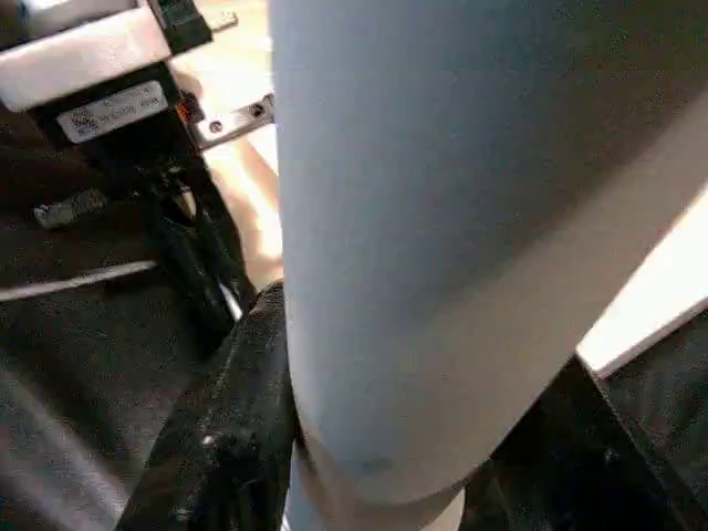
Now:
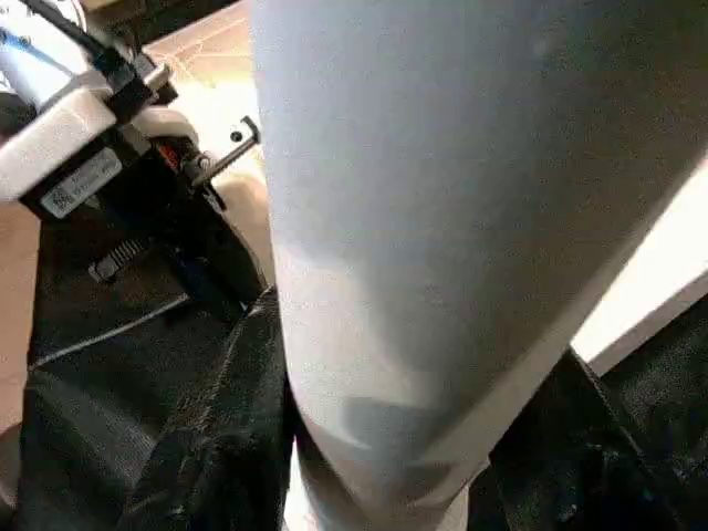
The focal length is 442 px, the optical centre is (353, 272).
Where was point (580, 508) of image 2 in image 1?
on the gripper
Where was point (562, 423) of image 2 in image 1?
on the gripper
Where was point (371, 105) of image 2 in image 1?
out of view
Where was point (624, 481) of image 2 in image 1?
on the gripper
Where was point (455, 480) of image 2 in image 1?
on the gripper
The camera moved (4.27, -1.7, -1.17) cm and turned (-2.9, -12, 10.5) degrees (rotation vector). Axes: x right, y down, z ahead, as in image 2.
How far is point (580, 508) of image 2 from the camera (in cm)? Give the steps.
Same point in image 1: it moves with the camera, so can't triangulate
Depth ≈ 6.5 cm
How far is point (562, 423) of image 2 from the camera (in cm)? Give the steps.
Same point in image 1: it moves with the camera, so can't triangulate
Depth ≈ 7.0 cm
